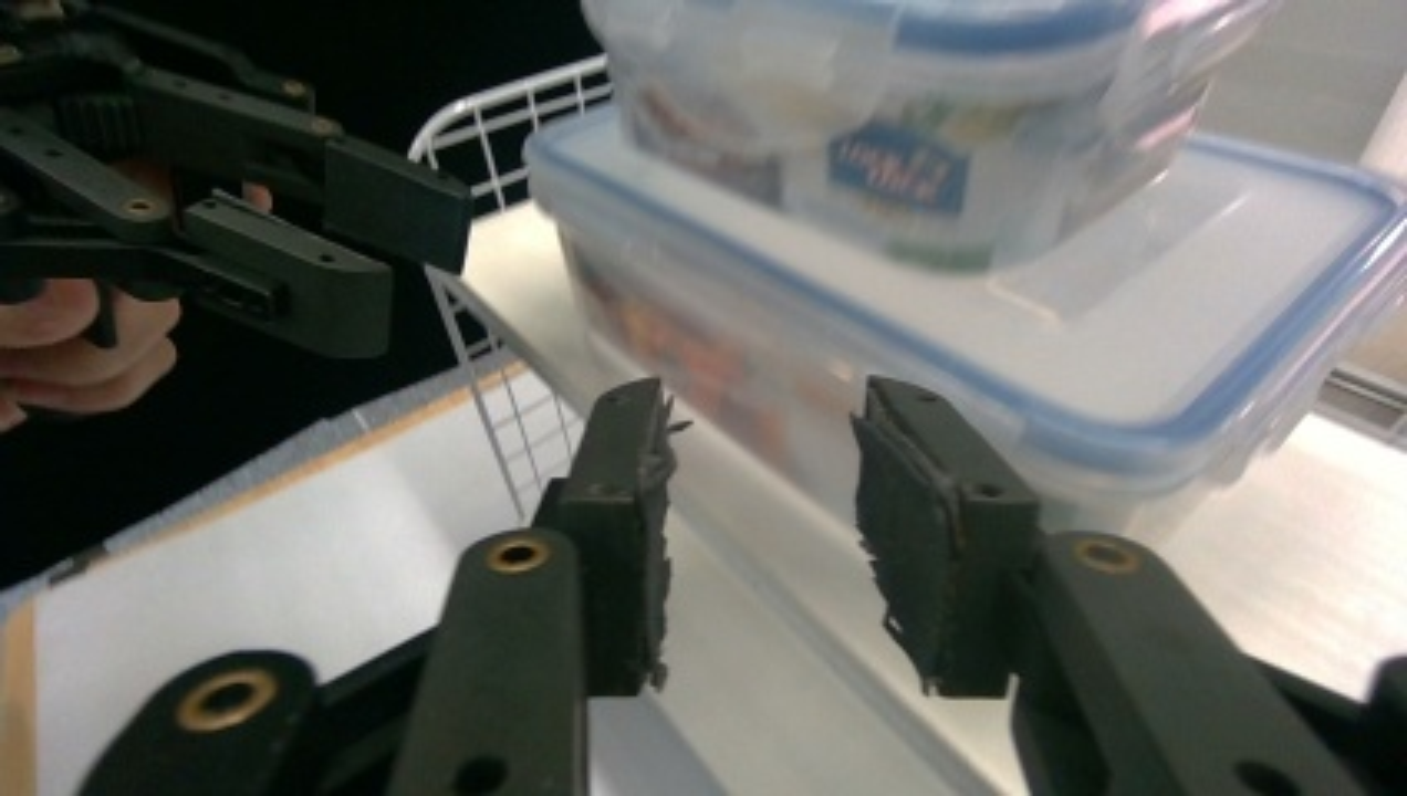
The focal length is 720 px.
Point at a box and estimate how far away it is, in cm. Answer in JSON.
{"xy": [1129, 356], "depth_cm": 12.1}
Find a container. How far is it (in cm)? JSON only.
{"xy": [944, 124], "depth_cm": 11.1}
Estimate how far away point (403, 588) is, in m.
0.424
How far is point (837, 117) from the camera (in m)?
0.124
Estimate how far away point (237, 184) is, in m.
0.191
